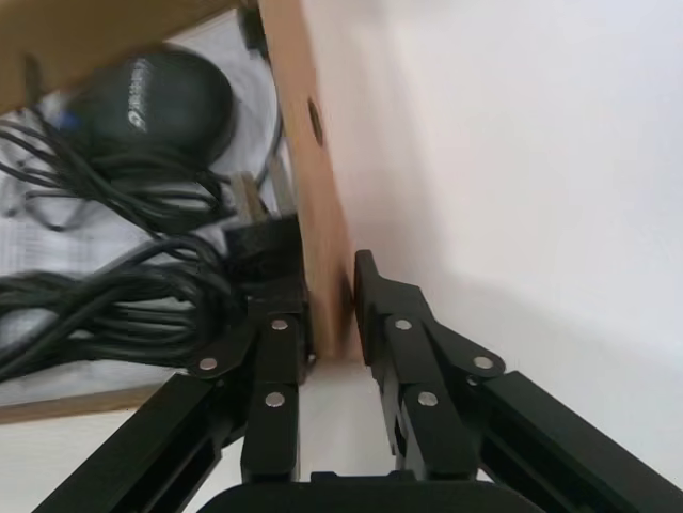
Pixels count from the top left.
<question>Check whether the distance from the camera to the point at column 515, row 302 is below 30 cm. Return JSON.</question>
<answer>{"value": true}</answer>
<question>Need depth of the point at column 504, row 215 from the camera. Report lengths in centimetres. Roughly is fine. Return JSON.</question>
<answer>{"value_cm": 16}</answer>
<question>From where this photo was taken, how far away is the point at column 372, row 121 in centimetres? Roughly is fine. Return JSON.</question>
<answer>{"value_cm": 18}</answer>
<question>Give me the range from the camera to the point at column 327, row 143. Report lengths in centimetres. Roughly is fine. Return JSON.</question>
<answer>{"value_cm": 18}</answer>
<question>Tell me which of the point at column 130, row 479 and the point at column 334, row 110 sits nearer to the lens. Return JSON.</question>
<answer>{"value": "point at column 130, row 479"}</answer>
